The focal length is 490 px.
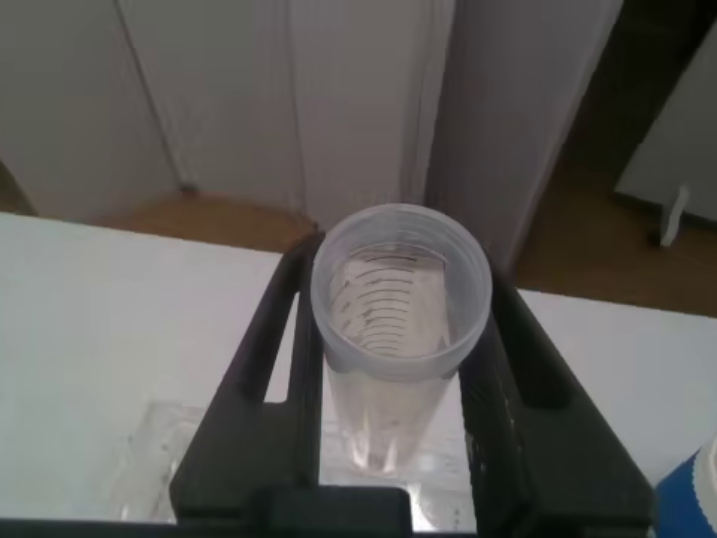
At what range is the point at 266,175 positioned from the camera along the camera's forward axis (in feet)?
4.407

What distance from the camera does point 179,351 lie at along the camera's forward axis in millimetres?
368

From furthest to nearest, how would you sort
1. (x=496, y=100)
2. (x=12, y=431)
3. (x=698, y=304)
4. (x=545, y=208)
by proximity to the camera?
(x=545, y=208)
(x=698, y=304)
(x=496, y=100)
(x=12, y=431)

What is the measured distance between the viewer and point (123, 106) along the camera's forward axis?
1.209 m

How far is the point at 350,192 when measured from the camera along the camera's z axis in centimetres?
113.3

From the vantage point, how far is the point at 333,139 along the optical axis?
1076mm

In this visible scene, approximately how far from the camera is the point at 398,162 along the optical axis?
909 millimetres

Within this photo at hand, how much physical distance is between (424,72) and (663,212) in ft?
3.117

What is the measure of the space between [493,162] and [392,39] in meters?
0.406

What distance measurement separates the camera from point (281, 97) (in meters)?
1.132

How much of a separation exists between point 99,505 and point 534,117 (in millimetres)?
916

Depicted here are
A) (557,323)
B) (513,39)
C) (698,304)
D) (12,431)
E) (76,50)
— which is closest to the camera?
(12,431)

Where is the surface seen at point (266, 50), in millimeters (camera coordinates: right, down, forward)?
(-200, -474, 1047)

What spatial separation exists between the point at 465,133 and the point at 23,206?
1.382m

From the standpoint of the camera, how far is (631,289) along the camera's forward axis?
4.107ft

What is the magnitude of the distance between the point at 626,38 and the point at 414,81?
1.693 metres

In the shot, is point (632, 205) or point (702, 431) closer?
point (702, 431)

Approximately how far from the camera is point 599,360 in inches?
14.62

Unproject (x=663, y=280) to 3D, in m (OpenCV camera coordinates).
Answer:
(0.792, 0.029, 1.271)

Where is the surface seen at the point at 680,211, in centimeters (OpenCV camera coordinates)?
(85.4, -15.3, 130.3)

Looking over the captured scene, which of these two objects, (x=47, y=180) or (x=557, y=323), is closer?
(x=557, y=323)

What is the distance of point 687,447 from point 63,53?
130.2cm

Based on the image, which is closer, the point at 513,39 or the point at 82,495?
the point at 82,495
